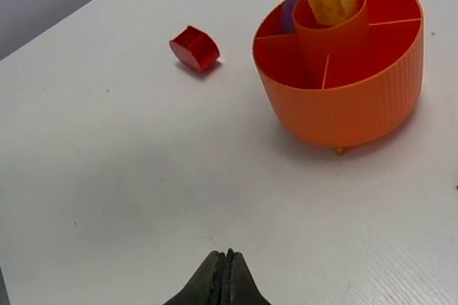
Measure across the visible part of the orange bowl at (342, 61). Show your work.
Actual span ≈ 13.5 cm
Opposite edges: (265, 90), (423, 40)
Span in the image = √((423 - 265)² + (90 - 40)²) = 166 px
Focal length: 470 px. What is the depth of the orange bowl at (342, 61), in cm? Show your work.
Depth = focal length · actual span / span in the image = 470 · 13.5 / 166 = 38.2 cm
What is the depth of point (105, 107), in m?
0.61
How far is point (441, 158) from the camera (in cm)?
41.4
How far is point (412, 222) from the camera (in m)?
0.39
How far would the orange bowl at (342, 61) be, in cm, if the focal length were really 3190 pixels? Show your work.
Depth = focal length · actual span / span in the image = 3190 · 13.5 / 166 = 259.4 cm
